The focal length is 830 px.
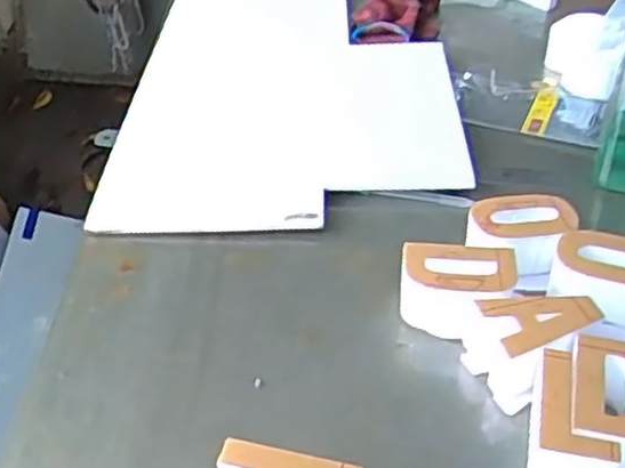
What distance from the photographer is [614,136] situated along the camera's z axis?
732 millimetres

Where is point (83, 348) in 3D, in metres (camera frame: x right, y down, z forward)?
(-0.164, 0.082, 0.604)

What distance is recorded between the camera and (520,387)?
1.849ft

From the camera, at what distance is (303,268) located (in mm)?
670

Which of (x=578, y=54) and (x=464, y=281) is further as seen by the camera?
(x=578, y=54)

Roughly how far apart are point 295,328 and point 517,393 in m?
0.166

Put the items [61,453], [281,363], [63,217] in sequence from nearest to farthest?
[61,453], [281,363], [63,217]

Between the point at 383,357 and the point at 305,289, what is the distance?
3.59 inches

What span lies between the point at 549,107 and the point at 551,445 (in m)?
0.498

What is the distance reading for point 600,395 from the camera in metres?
0.518

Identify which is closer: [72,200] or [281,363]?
[281,363]

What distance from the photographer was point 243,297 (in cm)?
64.3

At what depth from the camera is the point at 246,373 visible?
58.0 centimetres

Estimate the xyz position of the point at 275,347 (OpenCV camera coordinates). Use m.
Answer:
(-0.026, 0.082, 0.598)

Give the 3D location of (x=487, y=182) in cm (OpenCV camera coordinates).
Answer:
(16.5, -4.9, 77.6)

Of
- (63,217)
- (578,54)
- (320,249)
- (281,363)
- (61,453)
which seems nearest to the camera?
(61,453)

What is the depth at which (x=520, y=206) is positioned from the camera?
667 millimetres

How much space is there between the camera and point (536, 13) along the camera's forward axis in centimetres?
112.0

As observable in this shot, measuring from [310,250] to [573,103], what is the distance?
0.373 m

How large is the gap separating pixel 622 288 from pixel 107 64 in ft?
6.419

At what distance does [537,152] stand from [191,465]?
1.552 feet

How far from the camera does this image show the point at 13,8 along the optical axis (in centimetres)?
248.1

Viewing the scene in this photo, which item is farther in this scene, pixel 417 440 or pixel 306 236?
pixel 306 236
